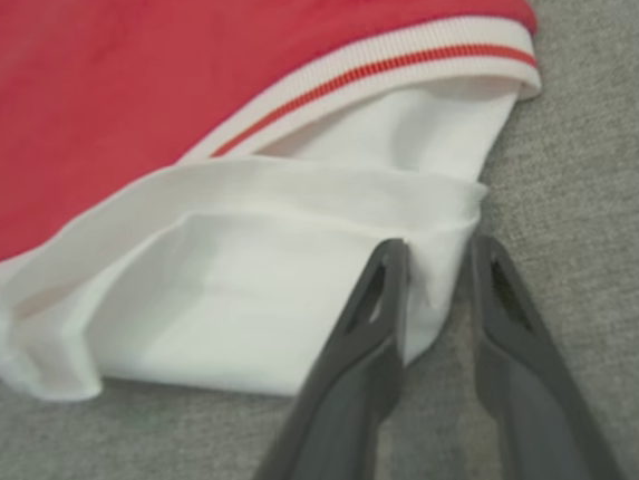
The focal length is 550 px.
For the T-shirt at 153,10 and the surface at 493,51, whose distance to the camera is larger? the T-shirt at 153,10
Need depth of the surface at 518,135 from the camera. 4.1 inches
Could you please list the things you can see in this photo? I can see a red and white garment with striped trim, a grey fabric-like surface, and two dark gripper fingers.
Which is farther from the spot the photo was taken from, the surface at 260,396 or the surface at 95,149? the surface at 95,149
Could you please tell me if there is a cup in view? No, there isn't.
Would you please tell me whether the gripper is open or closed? The gripper is open, with a gap between its two fingertips.
